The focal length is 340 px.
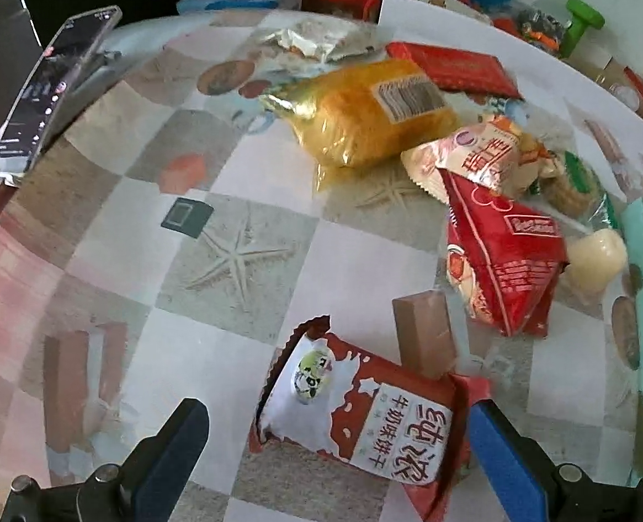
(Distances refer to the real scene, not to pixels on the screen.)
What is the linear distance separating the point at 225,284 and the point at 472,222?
106mm

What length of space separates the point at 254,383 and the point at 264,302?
35mm

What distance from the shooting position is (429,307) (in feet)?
0.487

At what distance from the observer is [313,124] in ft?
0.513

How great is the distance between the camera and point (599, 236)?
0.472ft

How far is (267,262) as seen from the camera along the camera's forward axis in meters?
0.153

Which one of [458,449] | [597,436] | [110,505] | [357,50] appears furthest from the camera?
[357,50]

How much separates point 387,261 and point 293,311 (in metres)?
0.050

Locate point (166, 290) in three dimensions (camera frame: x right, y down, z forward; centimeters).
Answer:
(-7.2, 1.2, 14.5)

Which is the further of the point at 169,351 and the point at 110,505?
the point at 169,351

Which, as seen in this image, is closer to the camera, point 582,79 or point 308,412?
point 308,412

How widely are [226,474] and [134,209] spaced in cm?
14.0

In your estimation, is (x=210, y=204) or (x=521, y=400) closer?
(x=521, y=400)

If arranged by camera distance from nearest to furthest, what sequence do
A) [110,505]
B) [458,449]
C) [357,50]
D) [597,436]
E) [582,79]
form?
[110,505] → [458,449] → [597,436] → [357,50] → [582,79]

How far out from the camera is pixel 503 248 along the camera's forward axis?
0.357ft

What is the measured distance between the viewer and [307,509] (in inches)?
4.19

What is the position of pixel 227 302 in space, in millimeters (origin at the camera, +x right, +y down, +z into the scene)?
(-41, 17, 144)

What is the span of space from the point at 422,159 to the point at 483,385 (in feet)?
0.370

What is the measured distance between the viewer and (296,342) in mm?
114

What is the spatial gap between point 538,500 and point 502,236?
89 mm

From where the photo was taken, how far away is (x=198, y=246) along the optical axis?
0.156 metres

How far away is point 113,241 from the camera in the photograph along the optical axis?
15.4 centimetres

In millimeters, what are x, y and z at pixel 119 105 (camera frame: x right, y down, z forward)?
(-135, -110, 182)
